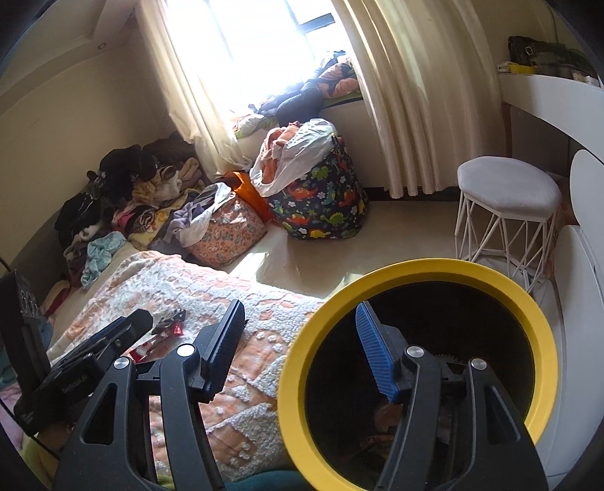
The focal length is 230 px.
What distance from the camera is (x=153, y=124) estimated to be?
6.589ft

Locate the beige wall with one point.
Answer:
(76, 94)

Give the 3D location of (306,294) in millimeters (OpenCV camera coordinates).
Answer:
(25, 213, 1043)

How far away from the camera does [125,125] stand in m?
1.742

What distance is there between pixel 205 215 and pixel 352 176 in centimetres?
87.1

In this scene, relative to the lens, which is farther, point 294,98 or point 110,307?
point 294,98

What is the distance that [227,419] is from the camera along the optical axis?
0.640 ft

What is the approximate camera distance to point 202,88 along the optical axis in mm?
1282

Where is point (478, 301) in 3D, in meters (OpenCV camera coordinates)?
(0.206, 0.062, 0.205)

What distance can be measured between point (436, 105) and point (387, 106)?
0.791 feet

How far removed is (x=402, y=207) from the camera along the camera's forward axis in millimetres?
1253

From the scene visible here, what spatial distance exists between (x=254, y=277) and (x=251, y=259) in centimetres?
18.3

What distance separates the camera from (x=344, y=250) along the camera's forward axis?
117.6 cm

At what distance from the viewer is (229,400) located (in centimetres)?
21.4

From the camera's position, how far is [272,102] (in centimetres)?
134.1

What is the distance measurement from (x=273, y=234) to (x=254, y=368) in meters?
1.346
